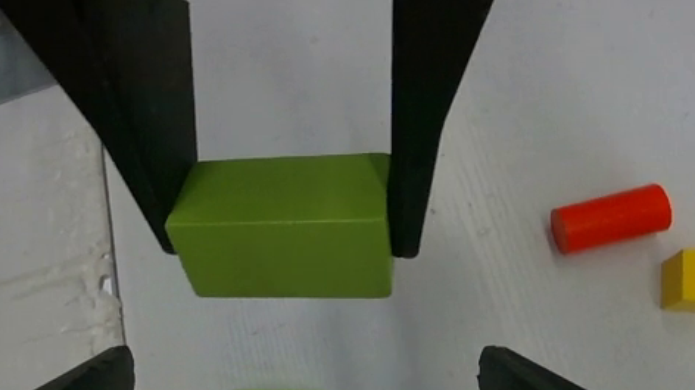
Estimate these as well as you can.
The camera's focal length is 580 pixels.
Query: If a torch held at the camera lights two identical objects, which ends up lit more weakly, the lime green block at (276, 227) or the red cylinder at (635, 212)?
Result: the red cylinder
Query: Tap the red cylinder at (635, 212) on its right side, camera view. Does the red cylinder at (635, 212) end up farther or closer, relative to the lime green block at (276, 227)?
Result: closer
